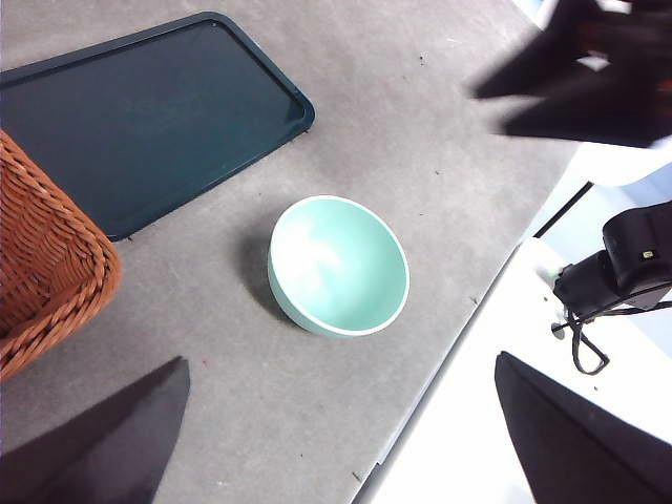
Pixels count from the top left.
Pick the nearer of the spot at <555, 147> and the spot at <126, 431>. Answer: The spot at <126, 431>
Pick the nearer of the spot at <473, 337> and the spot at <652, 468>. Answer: The spot at <652, 468>
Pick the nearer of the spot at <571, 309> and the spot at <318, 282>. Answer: The spot at <318, 282>
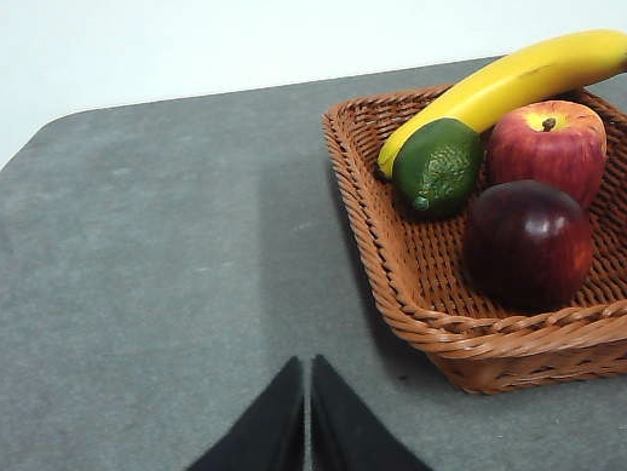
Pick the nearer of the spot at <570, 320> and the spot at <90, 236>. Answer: The spot at <570, 320>
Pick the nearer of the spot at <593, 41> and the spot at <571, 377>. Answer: The spot at <571, 377>
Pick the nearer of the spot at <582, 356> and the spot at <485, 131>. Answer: The spot at <582, 356>
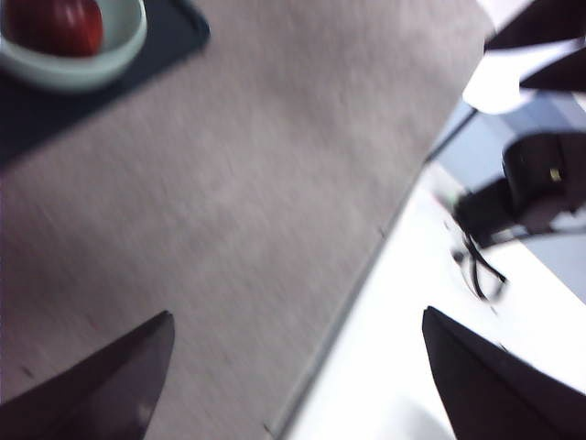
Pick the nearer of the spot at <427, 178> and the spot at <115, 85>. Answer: The spot at <115, 85>
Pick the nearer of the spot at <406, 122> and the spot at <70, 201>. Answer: The spot at <70, 201>
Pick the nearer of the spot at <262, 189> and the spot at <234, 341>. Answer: The spot at <234, 341>
